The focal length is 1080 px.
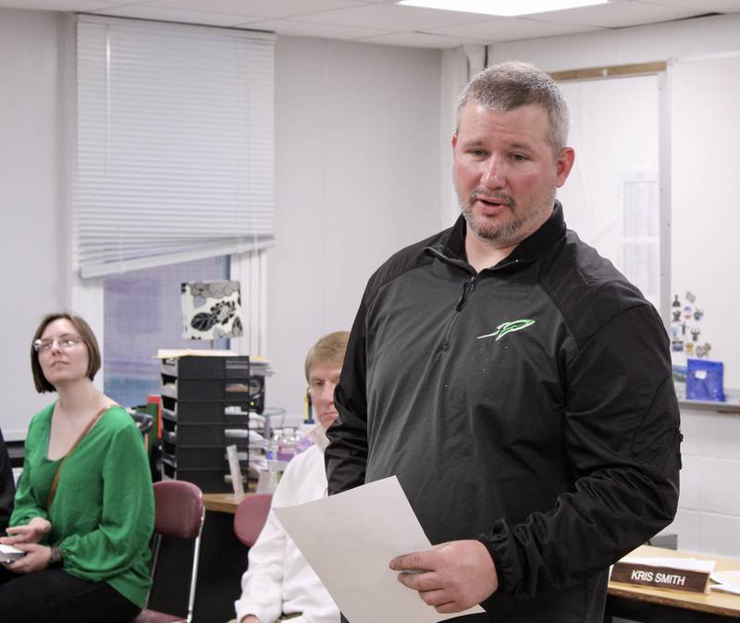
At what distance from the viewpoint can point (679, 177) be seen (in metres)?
4.85

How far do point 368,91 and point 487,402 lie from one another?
14.4 feet

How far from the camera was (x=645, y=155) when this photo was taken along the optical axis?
5008 mm

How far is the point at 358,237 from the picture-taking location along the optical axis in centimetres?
568

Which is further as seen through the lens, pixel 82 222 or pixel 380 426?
pixel 82 222

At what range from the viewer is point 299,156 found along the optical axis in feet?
18.1

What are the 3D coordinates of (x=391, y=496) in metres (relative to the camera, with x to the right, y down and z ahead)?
(0.03, 0.24, 1.42)

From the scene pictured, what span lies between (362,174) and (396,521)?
4375mm

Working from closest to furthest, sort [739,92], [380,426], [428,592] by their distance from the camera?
[428,592], [380,426], [739,92]

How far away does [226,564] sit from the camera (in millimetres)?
3934

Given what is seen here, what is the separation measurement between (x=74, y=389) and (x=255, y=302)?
1.96 m

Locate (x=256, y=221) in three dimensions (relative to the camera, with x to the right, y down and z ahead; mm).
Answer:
(-567, -451, 5391)

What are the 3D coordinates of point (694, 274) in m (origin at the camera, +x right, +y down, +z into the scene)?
(1.45, -0.16, 4.81)

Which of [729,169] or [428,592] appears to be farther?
[729,169]

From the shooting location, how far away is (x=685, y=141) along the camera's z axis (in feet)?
15.8

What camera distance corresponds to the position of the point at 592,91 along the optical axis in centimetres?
518

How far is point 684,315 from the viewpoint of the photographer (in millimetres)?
4828

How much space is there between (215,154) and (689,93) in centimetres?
224

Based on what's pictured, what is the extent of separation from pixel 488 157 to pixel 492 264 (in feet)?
0.54

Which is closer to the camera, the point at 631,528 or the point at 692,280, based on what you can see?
the point at 631,528

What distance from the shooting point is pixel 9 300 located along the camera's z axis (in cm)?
487

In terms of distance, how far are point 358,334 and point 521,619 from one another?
0.54 m

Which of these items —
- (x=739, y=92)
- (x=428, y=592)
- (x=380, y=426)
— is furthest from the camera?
(x=739, y=92)
